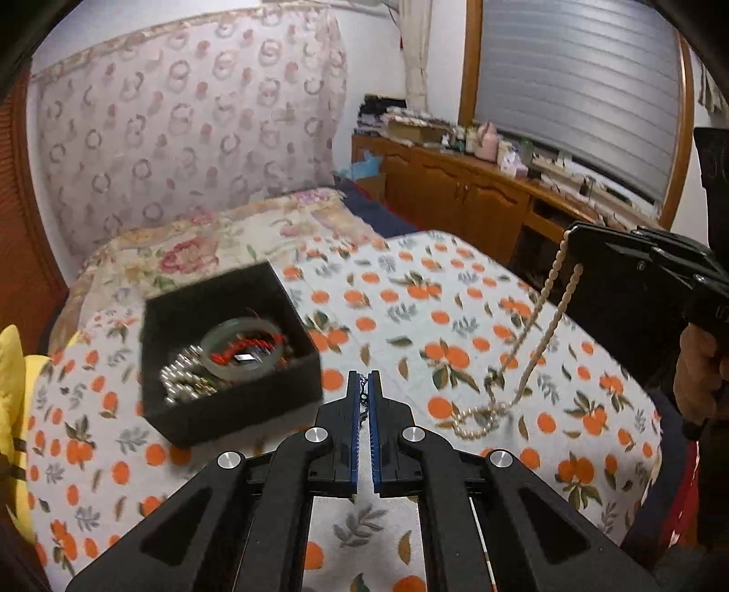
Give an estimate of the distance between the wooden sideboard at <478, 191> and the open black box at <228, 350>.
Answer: 1.444 m.
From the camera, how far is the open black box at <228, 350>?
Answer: 0.211 m.
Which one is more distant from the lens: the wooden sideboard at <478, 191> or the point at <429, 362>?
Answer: The wooden sideboard at <478, 191>.
